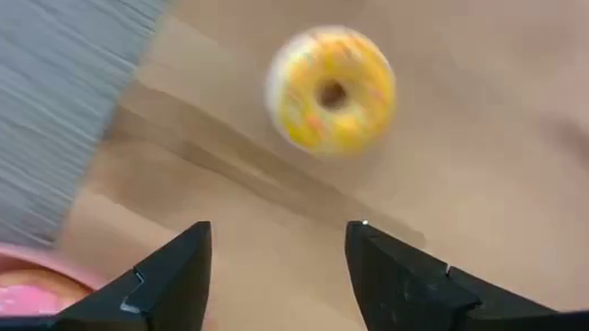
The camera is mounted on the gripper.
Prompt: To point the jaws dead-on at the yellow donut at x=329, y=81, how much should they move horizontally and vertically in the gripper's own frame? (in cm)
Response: Move 1.9 cm right and 4.3 cm up.

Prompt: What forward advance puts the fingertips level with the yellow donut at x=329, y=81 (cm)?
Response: Close to 4.9 cm.

